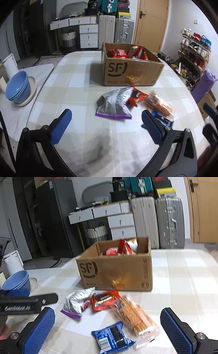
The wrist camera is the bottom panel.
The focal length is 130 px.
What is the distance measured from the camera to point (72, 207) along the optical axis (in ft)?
7.05

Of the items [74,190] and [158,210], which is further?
[74,190]

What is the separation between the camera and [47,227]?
2.21 meters

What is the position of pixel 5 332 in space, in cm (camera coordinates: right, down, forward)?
(-32.3, 20.0, 25.8)

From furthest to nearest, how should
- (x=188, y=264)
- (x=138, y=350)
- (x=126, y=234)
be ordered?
1. (x=126, y=234)
2. (x=188, y=264)
3. (x=138, y=350)

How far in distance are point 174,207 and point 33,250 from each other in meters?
3.02

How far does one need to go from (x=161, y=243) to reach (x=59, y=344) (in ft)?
5.63

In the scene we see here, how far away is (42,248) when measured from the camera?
2600 mm

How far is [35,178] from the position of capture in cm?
182.7

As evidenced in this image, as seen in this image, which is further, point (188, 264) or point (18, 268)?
point (18, 268)

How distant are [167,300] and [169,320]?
223 millimetres

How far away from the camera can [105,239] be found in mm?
2029

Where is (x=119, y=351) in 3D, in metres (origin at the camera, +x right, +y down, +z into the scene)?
(0.019, 0.153, 0.193)

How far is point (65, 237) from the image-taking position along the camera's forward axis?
83.72 inches

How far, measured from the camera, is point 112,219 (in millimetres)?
1758

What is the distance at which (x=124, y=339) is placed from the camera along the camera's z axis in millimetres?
187

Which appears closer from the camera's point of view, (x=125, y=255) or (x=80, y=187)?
(x=125, y=255)

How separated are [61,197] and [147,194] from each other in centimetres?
140.8

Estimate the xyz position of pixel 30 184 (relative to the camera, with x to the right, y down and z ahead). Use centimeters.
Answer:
(-160.2, -171.8, 191.9)

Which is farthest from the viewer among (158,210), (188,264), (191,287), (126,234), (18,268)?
(126,234)

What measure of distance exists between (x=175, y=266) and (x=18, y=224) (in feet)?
11.17

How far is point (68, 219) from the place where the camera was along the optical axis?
2099 mm

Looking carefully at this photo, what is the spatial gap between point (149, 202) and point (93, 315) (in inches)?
62.61
